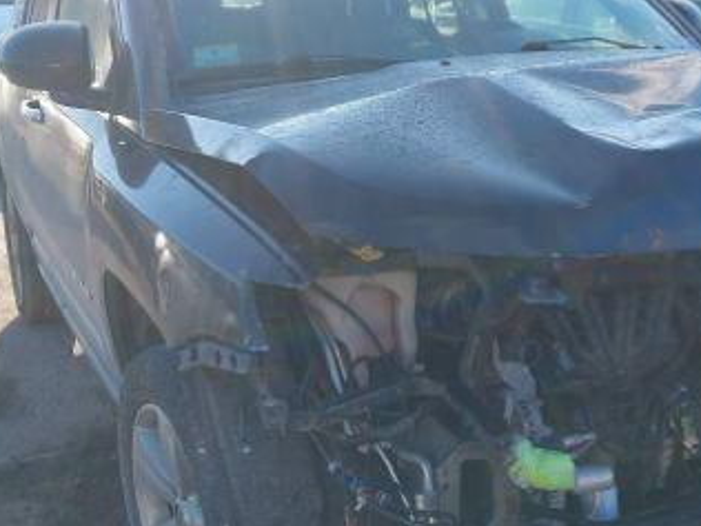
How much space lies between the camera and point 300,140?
248 centimetres

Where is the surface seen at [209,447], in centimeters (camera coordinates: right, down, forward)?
(-31, 40, 252)

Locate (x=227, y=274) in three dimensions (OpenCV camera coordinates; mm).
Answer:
(-259, 24, 2444)

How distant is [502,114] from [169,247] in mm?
835

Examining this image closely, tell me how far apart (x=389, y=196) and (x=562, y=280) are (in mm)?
436

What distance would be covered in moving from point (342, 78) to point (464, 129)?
2.67ft

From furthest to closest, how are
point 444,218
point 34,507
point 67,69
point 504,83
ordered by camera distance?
point 34,507 > point 67,69 > point 504,83 > point 444,218

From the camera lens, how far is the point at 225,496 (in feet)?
8.12

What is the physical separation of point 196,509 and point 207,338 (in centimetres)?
48

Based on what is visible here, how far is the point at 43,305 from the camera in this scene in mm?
5752

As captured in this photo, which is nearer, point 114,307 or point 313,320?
point 313,320

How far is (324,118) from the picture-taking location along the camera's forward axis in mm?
2638

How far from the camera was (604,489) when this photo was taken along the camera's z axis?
2319 mm

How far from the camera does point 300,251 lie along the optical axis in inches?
95.3

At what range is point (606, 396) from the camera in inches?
96.6

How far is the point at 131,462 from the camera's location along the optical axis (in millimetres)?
3110

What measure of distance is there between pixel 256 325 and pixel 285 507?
1.31 ft

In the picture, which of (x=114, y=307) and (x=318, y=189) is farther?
(x=114, y=307)

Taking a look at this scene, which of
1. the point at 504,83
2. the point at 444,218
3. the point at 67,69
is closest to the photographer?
the point at 444,218

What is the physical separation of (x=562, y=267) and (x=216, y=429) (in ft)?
2.72

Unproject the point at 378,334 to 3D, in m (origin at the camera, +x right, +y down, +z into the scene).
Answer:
(0.06, 0.15, 2.44)

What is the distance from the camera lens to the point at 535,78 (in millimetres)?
2904

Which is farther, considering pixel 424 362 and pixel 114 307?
pixel 114 307
